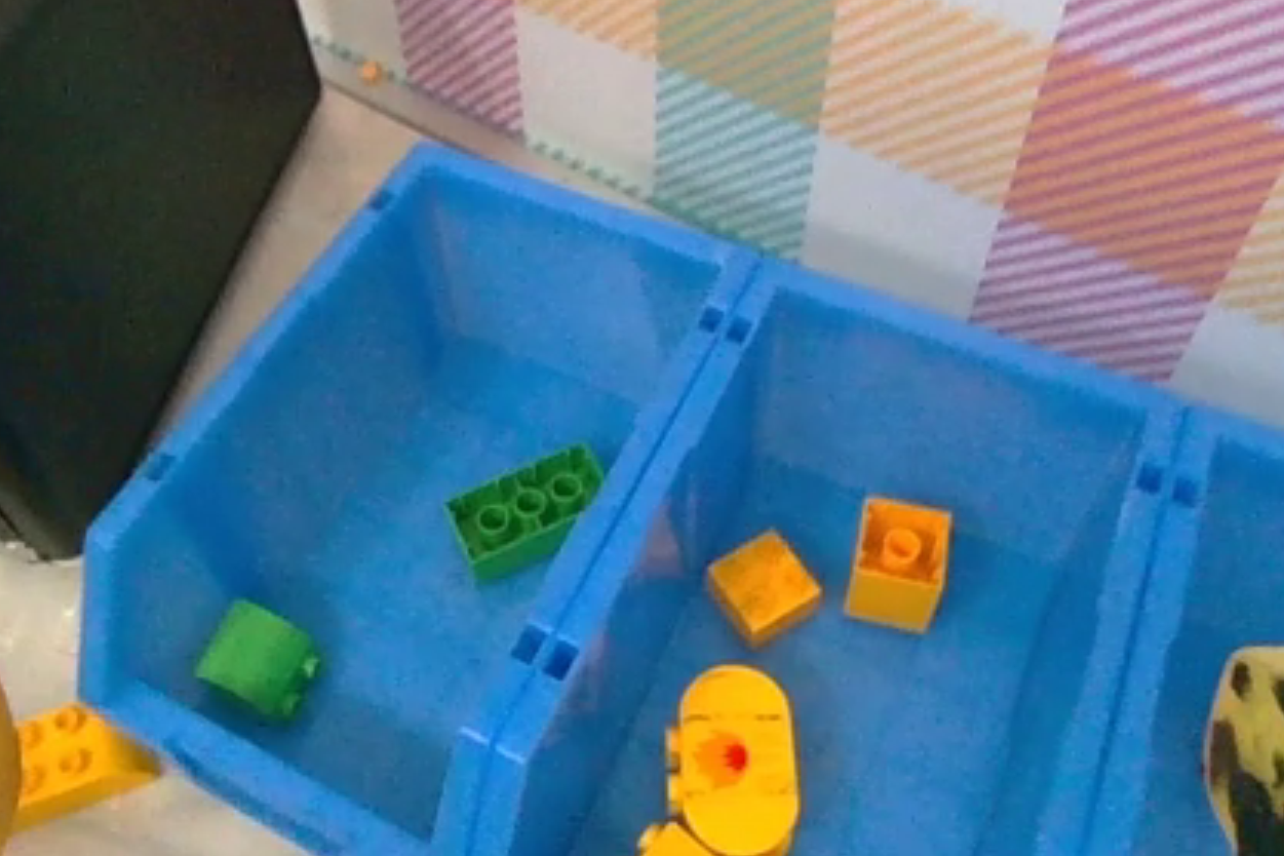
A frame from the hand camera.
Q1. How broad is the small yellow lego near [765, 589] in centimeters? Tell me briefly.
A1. My estimate is 3.4 cm.

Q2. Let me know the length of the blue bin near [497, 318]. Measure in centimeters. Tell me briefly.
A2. Around 24.8 cm long.

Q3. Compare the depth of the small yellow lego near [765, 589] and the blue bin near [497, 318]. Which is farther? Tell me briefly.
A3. My answer is the blue bin.

